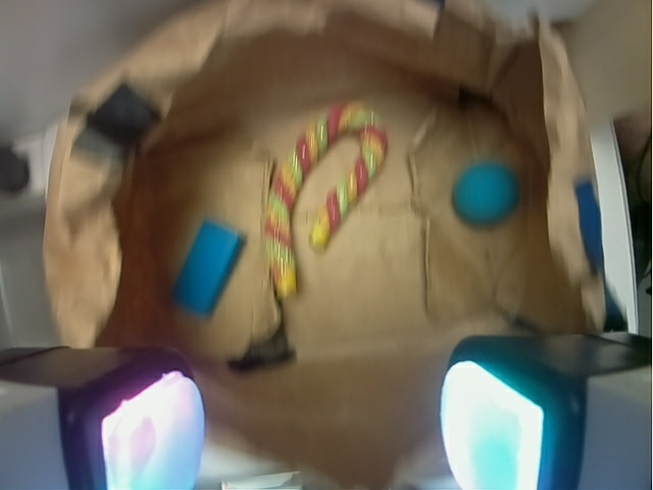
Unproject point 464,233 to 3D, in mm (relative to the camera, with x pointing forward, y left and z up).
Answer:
(243, -112, 12)

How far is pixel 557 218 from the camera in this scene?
0.140 meters

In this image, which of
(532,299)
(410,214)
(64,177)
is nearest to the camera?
(64,177)

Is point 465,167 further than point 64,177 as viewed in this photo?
Yes

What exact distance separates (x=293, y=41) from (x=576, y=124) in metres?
0.149

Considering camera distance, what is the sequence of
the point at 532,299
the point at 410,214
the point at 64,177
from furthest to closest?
the point at 410,214, the point at 532,299, the point at 64,177

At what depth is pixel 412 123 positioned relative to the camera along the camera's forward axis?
24.0 cm

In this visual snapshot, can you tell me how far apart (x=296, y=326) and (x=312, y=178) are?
4.23 inches

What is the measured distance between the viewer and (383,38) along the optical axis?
178 mm

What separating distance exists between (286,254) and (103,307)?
110 mm

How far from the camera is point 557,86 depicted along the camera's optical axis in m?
0.132

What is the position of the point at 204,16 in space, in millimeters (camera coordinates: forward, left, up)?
(155, 51, 112)

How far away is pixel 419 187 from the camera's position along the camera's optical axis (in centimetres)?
24.0

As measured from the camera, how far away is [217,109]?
23.2 cm

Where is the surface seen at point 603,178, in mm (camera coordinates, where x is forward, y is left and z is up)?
(241, -227, 56)

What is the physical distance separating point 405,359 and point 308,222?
0.120 m

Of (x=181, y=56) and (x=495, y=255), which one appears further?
(x=495, y=255)

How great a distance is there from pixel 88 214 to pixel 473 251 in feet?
0.787

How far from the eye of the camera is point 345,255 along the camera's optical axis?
0.243m

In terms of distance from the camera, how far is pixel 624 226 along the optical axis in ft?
0.800

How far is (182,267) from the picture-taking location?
0.240 metres

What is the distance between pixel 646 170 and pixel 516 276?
325 mm

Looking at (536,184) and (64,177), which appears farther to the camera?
(536,184)
